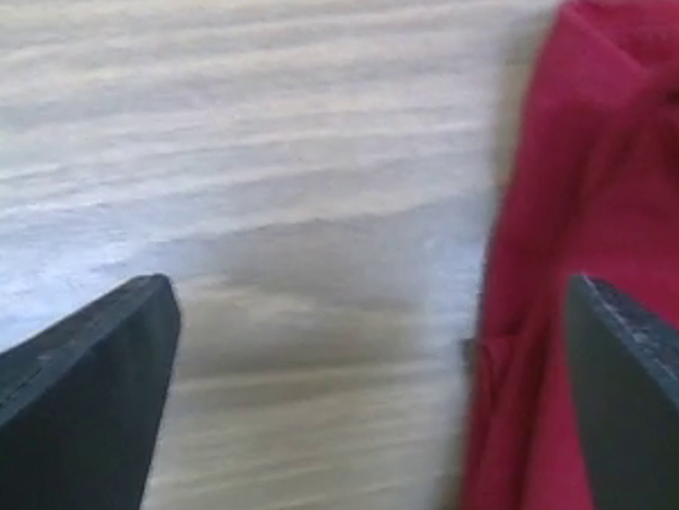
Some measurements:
The spot at pixel x=386, y=217 has a depth from the camera of 222 millimetres.
The depth of the spot at pixel x=258, y=156 is 220 millimetres.
The spot at pixel x=127, y=475 lies at roughly 132 millimetres from the camera.
The z-distance from the camera to the spot at pixel x=294, y=479 is 218 millimetres.
From the spot at pixel x=533, y=50 to the spot at pixel x=461, y=125 it is 28 millimetres.
